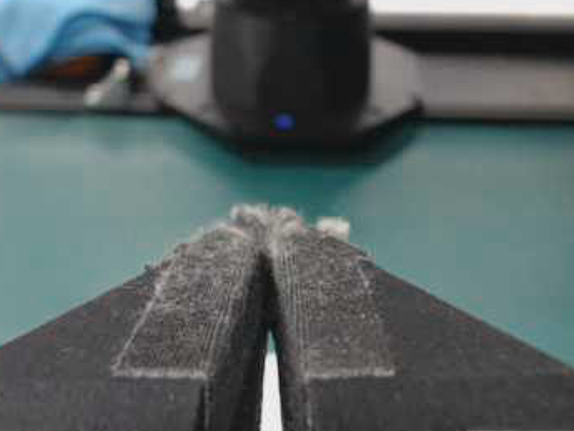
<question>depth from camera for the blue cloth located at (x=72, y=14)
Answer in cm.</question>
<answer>About 87.1 centimeters from the camera.</answer>
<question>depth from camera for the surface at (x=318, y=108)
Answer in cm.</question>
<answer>About 80.3 centimeters from the camera.</answer>
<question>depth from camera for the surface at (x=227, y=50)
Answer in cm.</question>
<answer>About 80.2 centimeters from the camera.</answer>
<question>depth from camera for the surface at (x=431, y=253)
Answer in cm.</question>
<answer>About 68.9 centimeters from the camera.</answer>
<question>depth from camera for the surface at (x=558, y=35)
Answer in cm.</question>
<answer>About 101.1 centimeters from the camera.</answer>
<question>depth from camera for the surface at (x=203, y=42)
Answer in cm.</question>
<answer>About 91.8 centimeters from the camera.</answer>
